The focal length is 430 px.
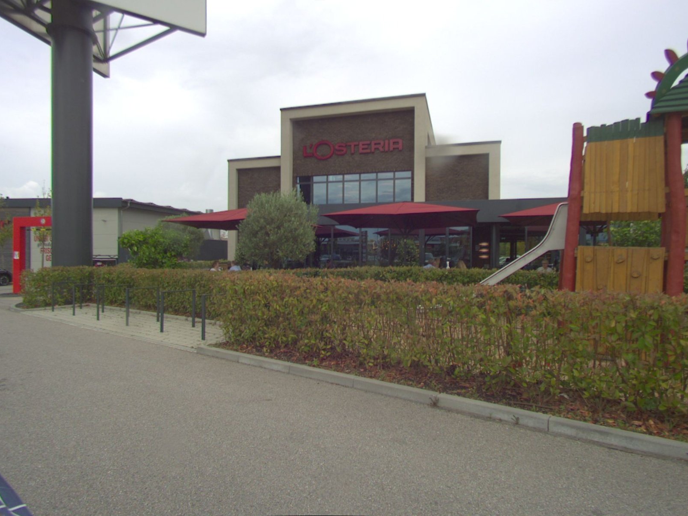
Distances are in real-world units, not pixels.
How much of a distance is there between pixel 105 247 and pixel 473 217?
92.1 feet

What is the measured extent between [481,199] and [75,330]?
728 inches

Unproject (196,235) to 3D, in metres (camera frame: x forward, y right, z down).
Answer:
(17.42, -6.08, -0.89)

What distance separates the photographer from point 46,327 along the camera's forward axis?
29.8 ft

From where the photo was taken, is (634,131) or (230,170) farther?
(230,170)

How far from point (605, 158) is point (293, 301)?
15.8 feet

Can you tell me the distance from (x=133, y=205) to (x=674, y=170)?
32741 millimetres

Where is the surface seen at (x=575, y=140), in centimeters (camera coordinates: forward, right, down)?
(757, 396, -196)

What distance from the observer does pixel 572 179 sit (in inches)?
298

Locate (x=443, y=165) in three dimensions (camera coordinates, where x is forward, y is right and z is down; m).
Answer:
(22.06, 5.03, -4.55)

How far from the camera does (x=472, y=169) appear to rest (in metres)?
21.7

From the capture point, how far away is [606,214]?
24.2 feet

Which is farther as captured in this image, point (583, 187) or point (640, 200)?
point (583, 187)

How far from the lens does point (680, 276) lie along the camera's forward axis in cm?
577

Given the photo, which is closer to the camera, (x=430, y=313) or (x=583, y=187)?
(x=430, y=313)

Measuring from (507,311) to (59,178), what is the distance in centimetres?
1457

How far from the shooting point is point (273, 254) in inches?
382

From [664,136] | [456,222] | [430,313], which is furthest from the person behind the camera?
[456,222]

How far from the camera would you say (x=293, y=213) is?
929cm

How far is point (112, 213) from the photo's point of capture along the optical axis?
3099 cm

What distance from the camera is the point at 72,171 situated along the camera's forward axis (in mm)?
13631

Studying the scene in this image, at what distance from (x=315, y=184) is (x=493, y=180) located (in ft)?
30.5

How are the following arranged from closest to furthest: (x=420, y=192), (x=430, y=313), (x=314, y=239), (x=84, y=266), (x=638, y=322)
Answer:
(x=638, y=322) → (x=430, y=313) → (x=314, y=239) → (x=84, y=266) → (x=420, y=192)
